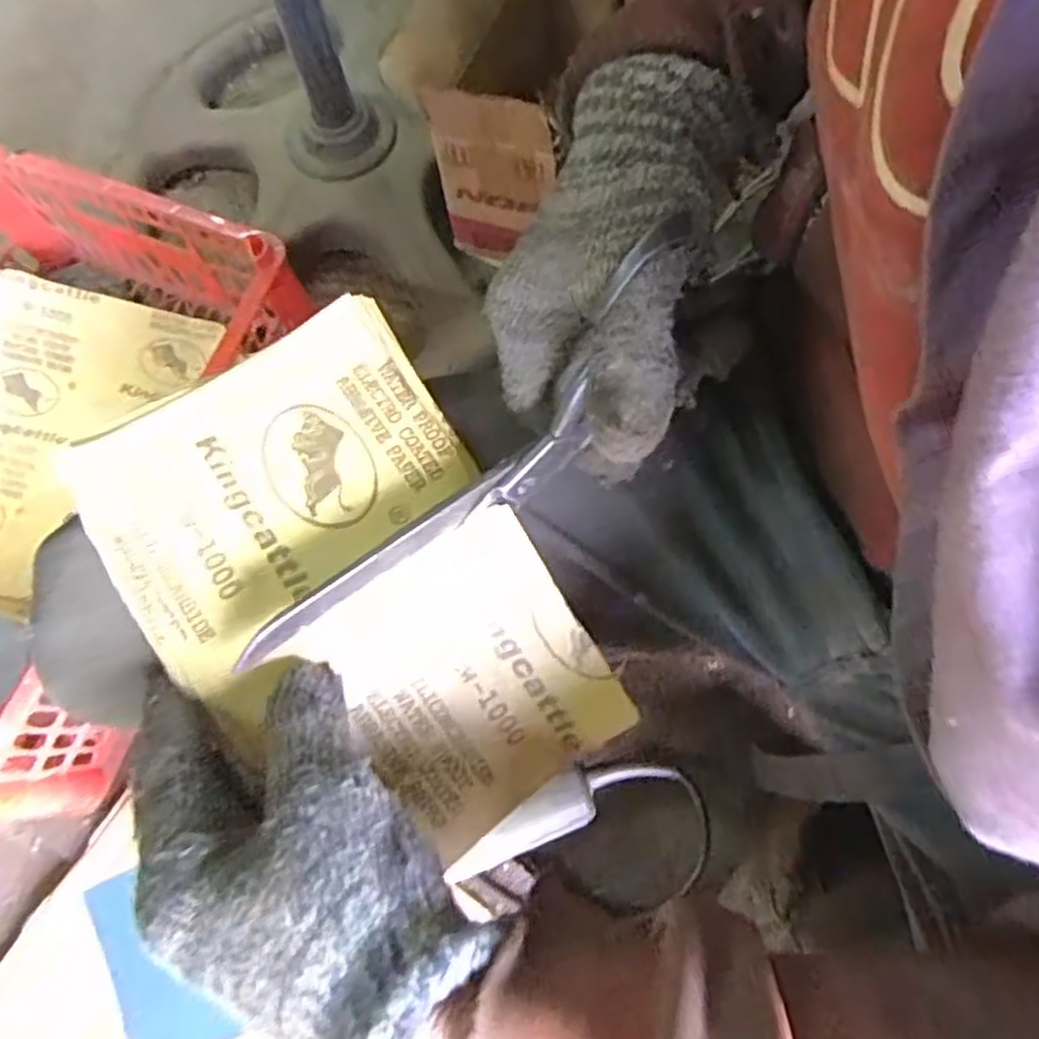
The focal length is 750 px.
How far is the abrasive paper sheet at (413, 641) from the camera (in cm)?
31.8
